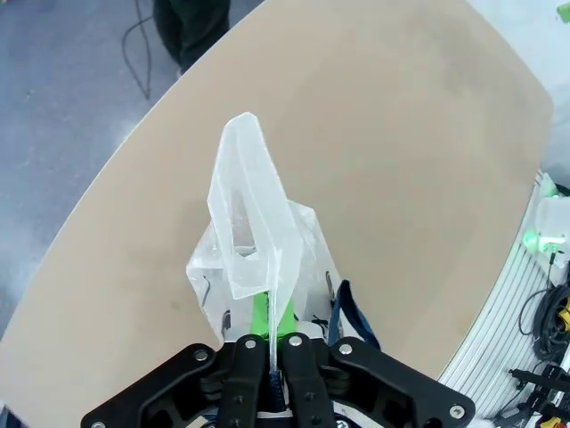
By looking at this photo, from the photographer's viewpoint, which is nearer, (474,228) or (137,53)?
(474,228)

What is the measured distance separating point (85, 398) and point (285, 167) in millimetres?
450

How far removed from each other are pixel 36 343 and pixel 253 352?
46.2 cm

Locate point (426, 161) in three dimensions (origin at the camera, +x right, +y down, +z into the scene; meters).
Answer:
(0.221, -0.089, 0.468)

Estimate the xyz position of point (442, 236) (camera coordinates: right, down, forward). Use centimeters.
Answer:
(24.6, 2.8, 46.5)

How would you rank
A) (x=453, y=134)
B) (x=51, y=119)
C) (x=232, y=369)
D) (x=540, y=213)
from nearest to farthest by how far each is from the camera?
(x=232, y=369)
(x=453, y=134)
(x=540, y=213)
(x=51, y=119)

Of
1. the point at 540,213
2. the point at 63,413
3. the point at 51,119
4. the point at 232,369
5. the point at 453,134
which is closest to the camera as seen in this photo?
the point at 232,369

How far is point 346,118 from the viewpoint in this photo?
0.450 m

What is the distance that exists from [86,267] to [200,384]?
0.372 metres

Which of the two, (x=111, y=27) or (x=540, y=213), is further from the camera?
(x=111, y=27)

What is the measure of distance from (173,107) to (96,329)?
0.323 meters

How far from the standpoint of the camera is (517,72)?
53.7cm

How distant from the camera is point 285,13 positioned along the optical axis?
445 millimetres

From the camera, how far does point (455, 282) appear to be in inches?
18.31

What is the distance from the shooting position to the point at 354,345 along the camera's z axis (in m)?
0.101

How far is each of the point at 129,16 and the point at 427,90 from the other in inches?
60.92

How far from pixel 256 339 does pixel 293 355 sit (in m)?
0.015

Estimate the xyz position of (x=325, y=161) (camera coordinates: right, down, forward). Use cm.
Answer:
(5.6, -7.8, 44.0)

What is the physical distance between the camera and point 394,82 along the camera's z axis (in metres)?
0.469

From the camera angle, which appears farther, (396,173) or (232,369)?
(396,173)

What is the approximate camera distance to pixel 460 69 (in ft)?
1.638

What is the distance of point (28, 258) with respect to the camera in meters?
1.161

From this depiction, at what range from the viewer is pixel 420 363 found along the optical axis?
447mm
